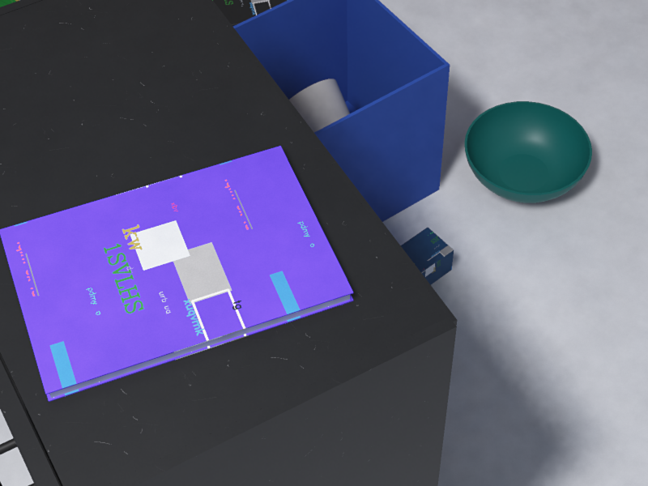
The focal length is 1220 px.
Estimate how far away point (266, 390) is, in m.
0.787
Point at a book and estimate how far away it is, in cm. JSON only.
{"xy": [170, 270], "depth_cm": 83.5}
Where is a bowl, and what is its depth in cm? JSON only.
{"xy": [527, 151], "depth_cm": 158.8}
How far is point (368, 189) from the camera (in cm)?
145.6
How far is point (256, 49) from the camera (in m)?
1.474
